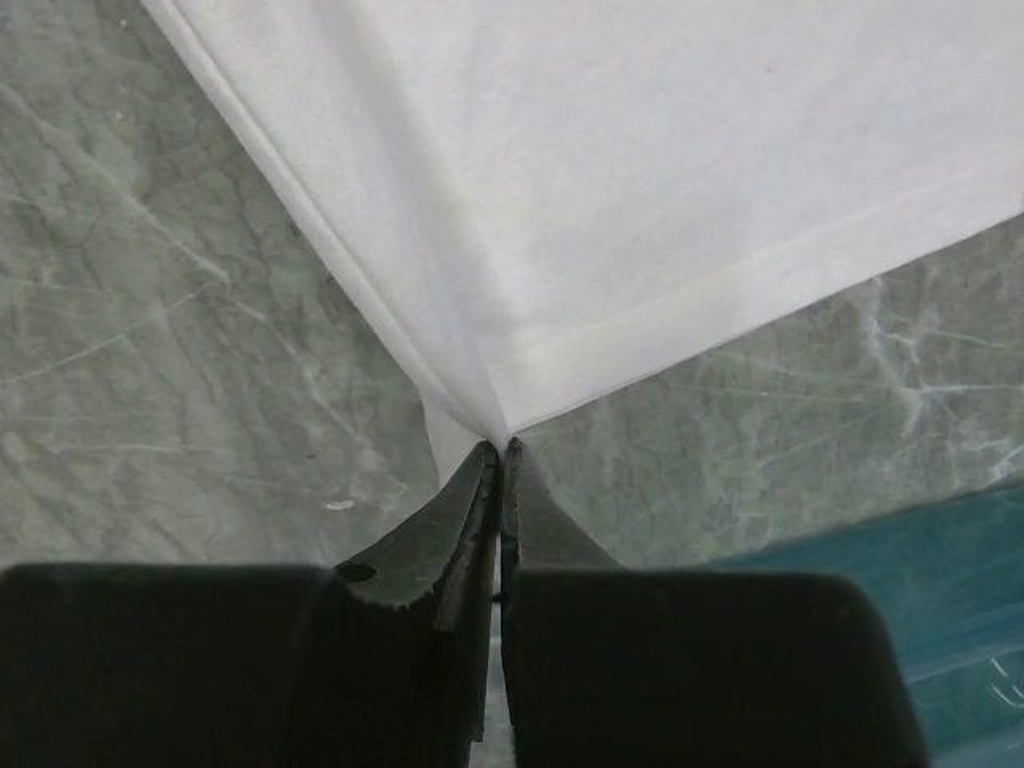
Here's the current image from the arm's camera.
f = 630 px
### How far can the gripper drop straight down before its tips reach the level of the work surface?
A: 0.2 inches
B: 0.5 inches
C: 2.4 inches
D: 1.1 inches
C

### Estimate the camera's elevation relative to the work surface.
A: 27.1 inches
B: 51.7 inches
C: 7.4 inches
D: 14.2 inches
C

